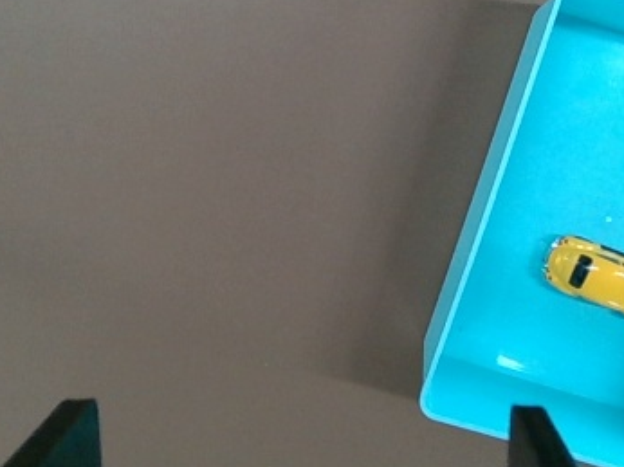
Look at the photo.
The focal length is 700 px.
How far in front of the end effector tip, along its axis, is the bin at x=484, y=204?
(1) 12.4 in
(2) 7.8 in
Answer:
(1) 12.4 in
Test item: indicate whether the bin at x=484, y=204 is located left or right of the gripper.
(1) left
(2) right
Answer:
(2) right
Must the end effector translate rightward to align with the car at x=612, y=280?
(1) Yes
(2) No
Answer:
(1) Yes
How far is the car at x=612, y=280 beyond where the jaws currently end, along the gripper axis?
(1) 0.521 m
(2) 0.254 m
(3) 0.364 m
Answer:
(3) 0.364 m
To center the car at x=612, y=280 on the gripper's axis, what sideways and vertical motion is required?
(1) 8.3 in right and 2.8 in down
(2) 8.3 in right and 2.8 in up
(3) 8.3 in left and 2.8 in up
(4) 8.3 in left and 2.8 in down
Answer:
(1) 8.3 in right and 2.8 in down
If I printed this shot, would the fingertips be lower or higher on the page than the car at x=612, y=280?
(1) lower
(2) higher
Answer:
(1) lower
